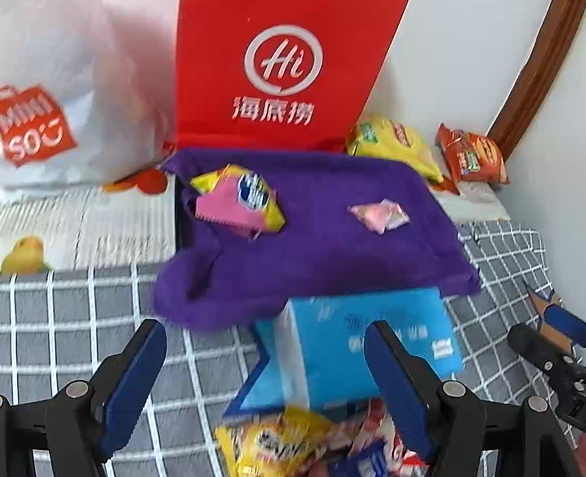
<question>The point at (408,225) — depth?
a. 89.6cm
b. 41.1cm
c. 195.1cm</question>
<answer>b</answer>
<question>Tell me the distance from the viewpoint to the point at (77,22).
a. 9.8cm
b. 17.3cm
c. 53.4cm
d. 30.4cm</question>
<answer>b</answer>
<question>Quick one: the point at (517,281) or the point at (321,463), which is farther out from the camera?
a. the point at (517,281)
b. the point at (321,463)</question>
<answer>a</answer>
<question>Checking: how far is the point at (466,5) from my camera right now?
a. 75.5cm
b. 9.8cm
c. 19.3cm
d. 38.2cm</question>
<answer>d</answer>
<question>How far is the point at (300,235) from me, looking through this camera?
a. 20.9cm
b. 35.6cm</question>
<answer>b</answer>
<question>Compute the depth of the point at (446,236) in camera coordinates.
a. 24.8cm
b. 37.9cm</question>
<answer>b</answer>
